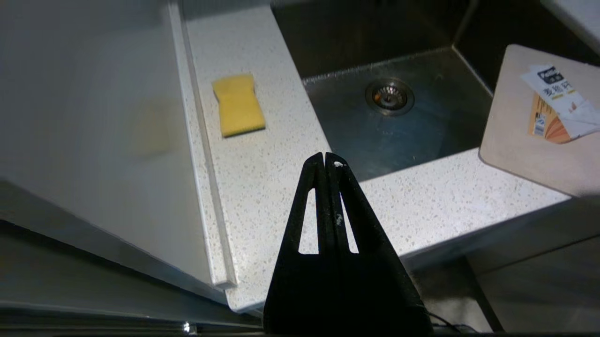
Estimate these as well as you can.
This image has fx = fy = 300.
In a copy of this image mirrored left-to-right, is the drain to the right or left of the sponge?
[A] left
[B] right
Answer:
A
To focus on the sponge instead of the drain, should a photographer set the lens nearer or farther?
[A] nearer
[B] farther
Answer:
A
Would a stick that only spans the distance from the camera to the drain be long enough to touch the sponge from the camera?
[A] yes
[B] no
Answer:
A
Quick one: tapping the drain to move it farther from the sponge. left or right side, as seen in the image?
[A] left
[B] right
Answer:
A
